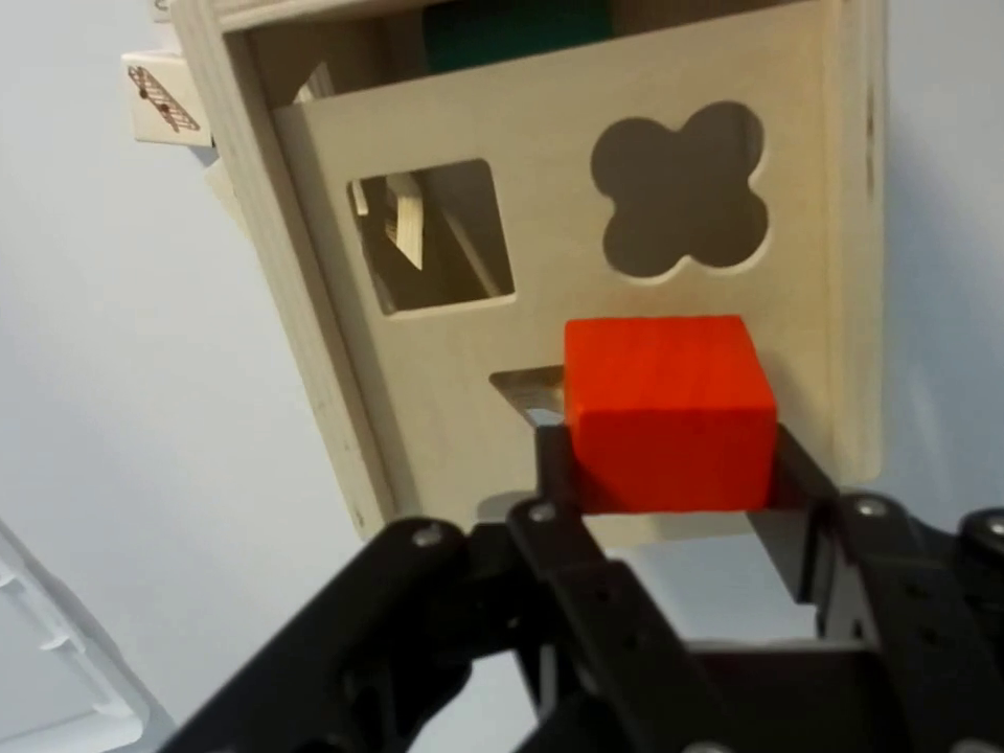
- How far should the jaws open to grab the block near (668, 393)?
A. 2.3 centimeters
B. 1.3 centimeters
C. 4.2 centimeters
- C
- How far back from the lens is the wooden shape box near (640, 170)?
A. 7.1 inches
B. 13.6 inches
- A
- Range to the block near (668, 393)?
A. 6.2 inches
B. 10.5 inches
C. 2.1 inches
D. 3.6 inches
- A
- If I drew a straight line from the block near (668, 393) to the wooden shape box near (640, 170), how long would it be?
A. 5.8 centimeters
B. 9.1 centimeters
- A
